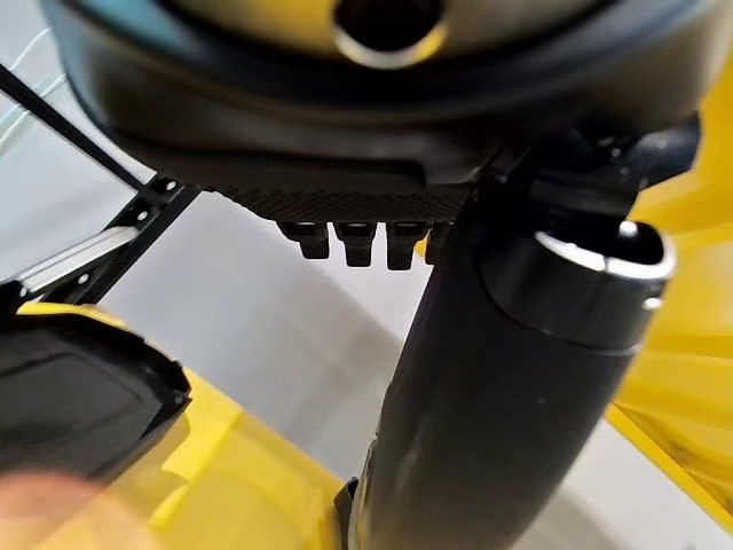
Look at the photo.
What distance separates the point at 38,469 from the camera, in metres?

0.158 metres.

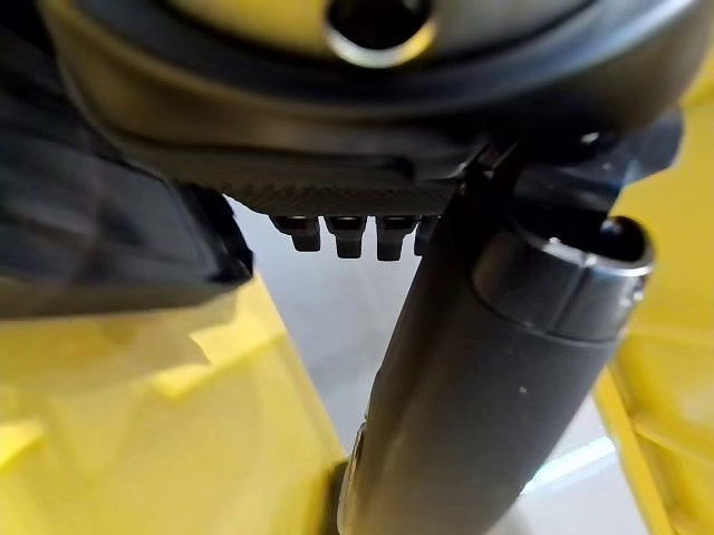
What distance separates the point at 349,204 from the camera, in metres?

0.083 metres.

